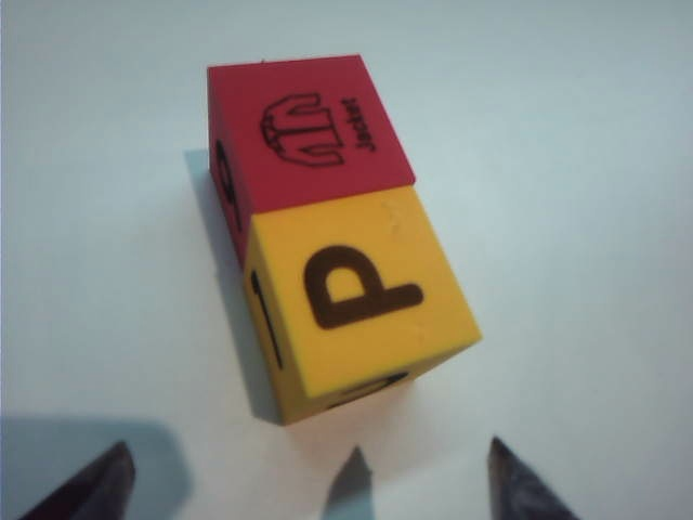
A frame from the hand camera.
How far is the spot at pixel (7, 190) away from the spot at pixel (24, 195) (cm)?
=> 0.6 centimeters.
Depth estimate for the spot at pixel (24, 195), please. (Unit: cm)
=> 17.1 centimeters.
how far away is the spot at pixel (7, 190) from the camera in this shot
(Unit: cm)
=> 17.0 centimeters.
Find the real distance, not the image one, between the spot at pixel (125, 421) and the spot at pixel (256, 290). (Unit: cm)
=> 5.5 centimeters.
Straight-line distance, the spot at pixel (9, 236) to the spot at pixel (422, 102) (cm)?
=> 18.1 centimeters.
I'd like the distance from the camera to the spot at pixel (125, 421). (Unit: cm)
=> 14.9 centimeters.
